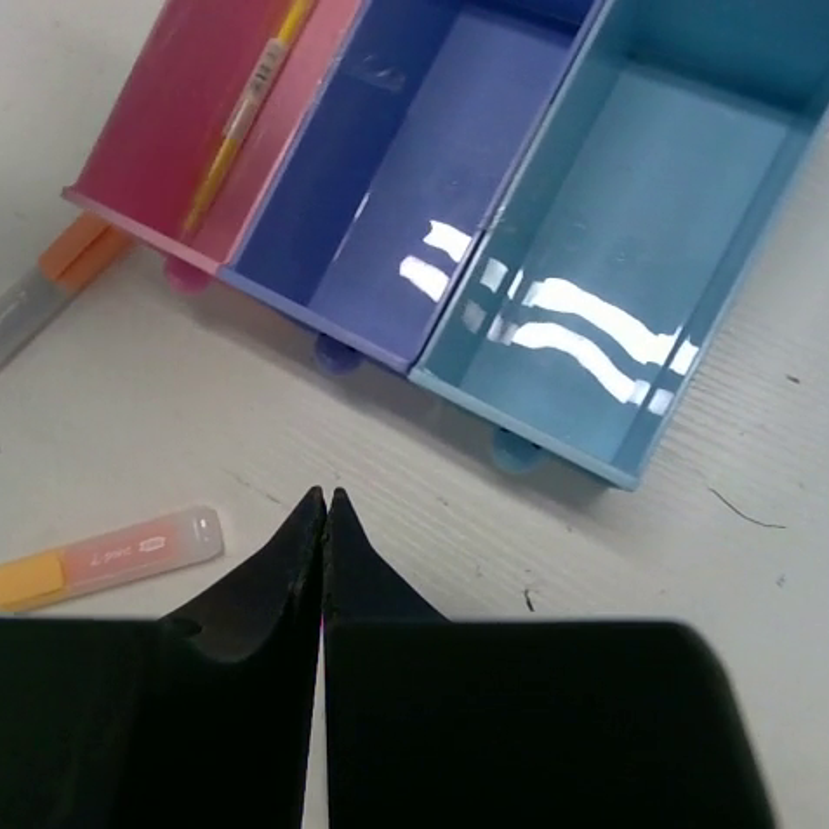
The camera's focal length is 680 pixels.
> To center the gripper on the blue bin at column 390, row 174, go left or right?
Right, I think.
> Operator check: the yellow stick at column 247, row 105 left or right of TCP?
Left, judging by the image.
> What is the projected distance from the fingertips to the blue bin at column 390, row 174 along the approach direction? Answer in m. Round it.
0.19 m more.
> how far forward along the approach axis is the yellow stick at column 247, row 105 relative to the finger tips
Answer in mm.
225 mm.
